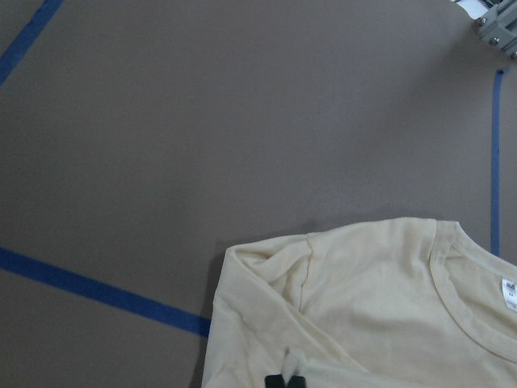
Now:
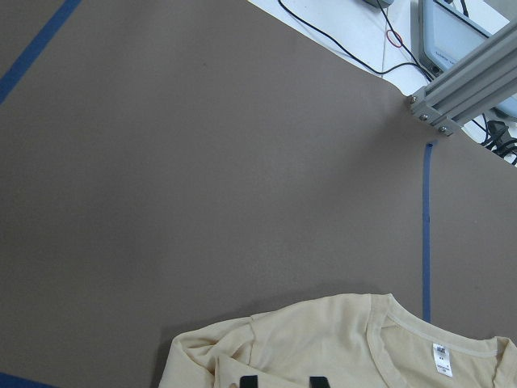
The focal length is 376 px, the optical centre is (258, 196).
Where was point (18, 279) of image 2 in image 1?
[73, 180]
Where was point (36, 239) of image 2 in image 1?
[89, 143]
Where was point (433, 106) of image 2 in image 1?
[506, 26]
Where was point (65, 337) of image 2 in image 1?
[121, 239]
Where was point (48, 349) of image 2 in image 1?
[105, 249]
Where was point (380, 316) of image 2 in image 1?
[446, 244]
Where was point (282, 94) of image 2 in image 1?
[337, 11]
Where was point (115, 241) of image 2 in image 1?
[167, 150]
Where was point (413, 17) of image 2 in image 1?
out of view
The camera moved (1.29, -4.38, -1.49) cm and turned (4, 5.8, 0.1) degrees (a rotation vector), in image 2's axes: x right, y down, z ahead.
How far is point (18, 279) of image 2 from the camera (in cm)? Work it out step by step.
Same point in image 1: (73, 180)
Lens distortion: small
With the camera's turn undone = (73, 180) rotated by (-4, -5.8, -0.1) degrees = (23, 206)
Parallax in y = 206 − 279 = -73 px
Pixels from centre = 206 − 196 = 10 px
Depth = (focal length × move down − pixels from centre × move ahead) / parallax = (376 × (-4.38) − 10 × (-1.49)) / (-73) = (-1646.88 − (-14.9)) / (-73) = -1631.98 / (-73) = 22.4 cm
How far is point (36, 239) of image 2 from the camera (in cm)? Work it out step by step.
Same point in image 1: (89, 143)
Lens distortion: small
With the camera's turn undone = (89, 143) rotated by (-4, -5.8, -0.1) degrees = (42, 168)
Parallax in y = 168 − 239 = -71 px
Pixels from centre = 168 − 196 = -28 px
Depth = (focal length × move down − pixels from centre × move ahead) / parallax = (376 × (-4.38) − (-28) × (-1.49)) / (-71) = (-1646.88 − 41.72) / (-71) = -1688.6 / (-71) = 23.8 cm
